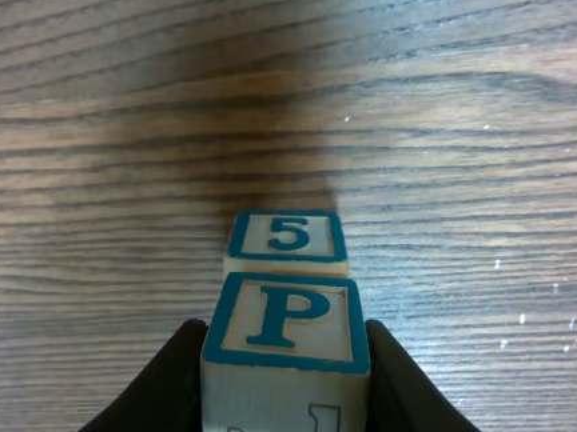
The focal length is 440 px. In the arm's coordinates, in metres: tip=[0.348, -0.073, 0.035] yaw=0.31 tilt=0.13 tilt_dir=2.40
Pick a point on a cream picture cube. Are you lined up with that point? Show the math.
Cream picture cube: pixel (286, 358)
Spot straight below the gripper: (266, 346)
Gap right in the image ≈ 0.004 m
Gap up in the image ≈ 0.011 m, ignoring height (the point only appears below the landing spot because of the viewpoint)
Image right, in the arm's axes = (cos(yaw), sin(yaw)) = (cos(0.31), sin(0.31)) = (0.952, 0.305)
Image up, in the arm's axes = (-sin(yaw), cos(yaw)) = (-0.305, 0.952)
Move = gap right × image right + gap up × image up = 0.004 × (0.952, 0.305) + 0.011 × (-0.305, 0.952) = (0.000, 0.012) m
Goal = tip + move = (0.348, -0.073) + (0.000, 0.012) = (0.348, -0.061) m
Length of the move = √(0.000² + 0.012²) = 0.012 m
Lined up (within 0.02 m)? 0.012 < 0.02, so yes
